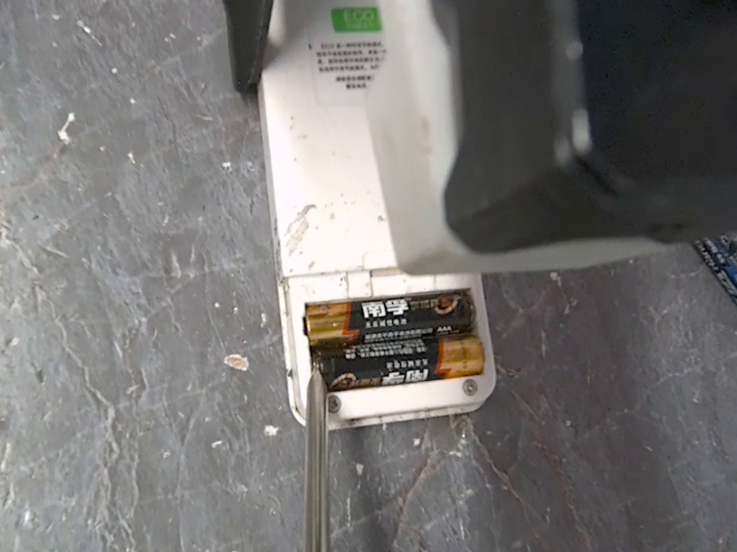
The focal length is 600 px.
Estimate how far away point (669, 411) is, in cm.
17.9
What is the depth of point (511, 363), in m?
0.17
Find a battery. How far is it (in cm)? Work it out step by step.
Pixel: (412, 360)
Edges: (321, 371), (483, 352)
Span in pixels = sqrt((483 - 321)**2 + (371 - 352)**2) = 163 px
Real span ~ 4.3 cm
Distance from the camera = focal length * real span / span in pixels = 600 * 4.3 / 163 = 15.8 cm
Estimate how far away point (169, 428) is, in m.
0.15
